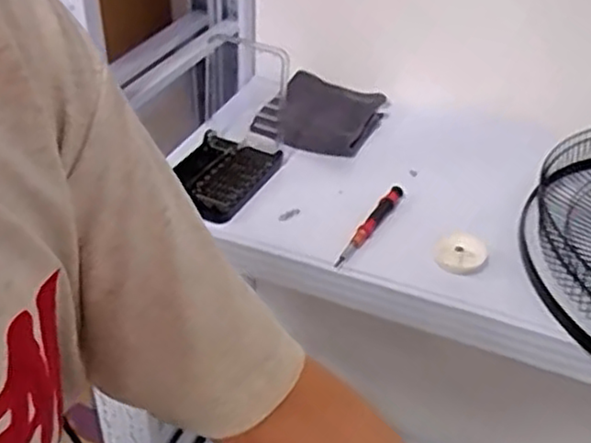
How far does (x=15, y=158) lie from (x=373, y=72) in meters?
0.964

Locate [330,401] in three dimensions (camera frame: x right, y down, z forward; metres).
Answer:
(0.020, 0.102, 0.394)

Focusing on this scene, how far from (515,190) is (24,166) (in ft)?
2.917

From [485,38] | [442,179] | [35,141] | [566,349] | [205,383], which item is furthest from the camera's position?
[442,179]

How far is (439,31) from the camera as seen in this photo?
42.12 inches

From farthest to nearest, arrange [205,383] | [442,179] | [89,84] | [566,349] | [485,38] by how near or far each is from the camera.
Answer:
[442,179]
[485,38]
[566,349]
[205,383]
[89,84]

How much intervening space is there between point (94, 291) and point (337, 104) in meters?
0.735

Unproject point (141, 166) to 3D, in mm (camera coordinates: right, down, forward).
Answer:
(-76, -27, 341)

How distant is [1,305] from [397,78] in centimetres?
97.0

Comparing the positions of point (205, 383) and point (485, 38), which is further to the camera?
point (485, 38)

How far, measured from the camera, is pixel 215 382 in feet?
1.234

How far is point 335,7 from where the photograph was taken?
3.831 feet

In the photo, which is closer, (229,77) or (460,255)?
(460,255)

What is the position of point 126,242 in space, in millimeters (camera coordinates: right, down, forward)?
(-80, 10, 327)

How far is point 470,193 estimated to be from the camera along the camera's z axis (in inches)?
43.38

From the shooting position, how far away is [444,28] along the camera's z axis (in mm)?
1061

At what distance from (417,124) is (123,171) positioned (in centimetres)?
88.6

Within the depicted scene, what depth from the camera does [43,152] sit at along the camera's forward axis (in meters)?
0.287

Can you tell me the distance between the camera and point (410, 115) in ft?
3.816

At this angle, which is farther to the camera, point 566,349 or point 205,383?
point 566,349

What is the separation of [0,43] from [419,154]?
957 millimetres

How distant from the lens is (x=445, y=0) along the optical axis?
1036 millimetres

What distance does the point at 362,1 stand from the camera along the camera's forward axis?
3.713ft
